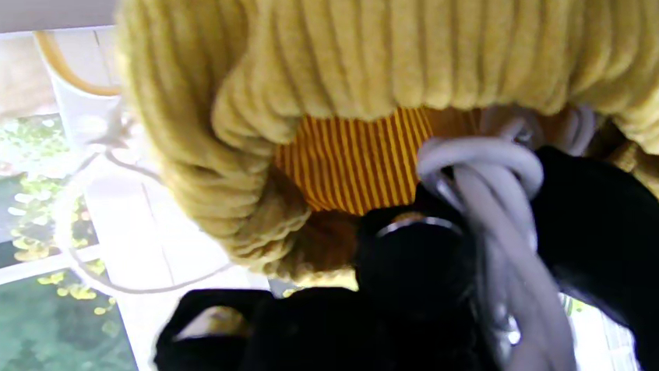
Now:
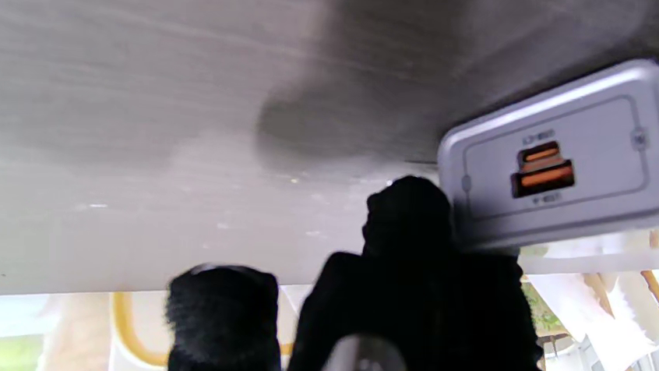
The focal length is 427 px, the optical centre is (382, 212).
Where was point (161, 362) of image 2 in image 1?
[105, 93]
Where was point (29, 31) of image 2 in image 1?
out of view
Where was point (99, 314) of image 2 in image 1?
[31, 56]
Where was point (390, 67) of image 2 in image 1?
out of view
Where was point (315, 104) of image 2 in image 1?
out of view
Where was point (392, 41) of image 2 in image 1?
out of view
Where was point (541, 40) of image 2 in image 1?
out of view
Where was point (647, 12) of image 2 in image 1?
out of view
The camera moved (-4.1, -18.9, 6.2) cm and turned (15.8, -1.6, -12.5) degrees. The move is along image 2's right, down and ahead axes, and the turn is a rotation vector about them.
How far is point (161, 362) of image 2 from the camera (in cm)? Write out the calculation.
Same point in image 1: (105, 93)
Lens distortion: small
With the camera's turn undone = (105, 93) rotated by (-15.8, 1.6, 12.5) degrees = (153, 162)
Parallax in y = 162 − 362 = -200 px
Pixels from centre = 162 − 212 = -50 px
Depth = (focal length × move down − pixels from centre × move ahead) / parallax = (427 × (-18.9) − (-50) × 6.2) / (-200) = (-8070.3 − (-310)) / (-200) = -7760.3 / (-200) = 38.8 cm
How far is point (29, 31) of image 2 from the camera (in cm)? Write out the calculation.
Same point in image 1: out of view, so can't triangulate
Depth ≈ 5.7 cm
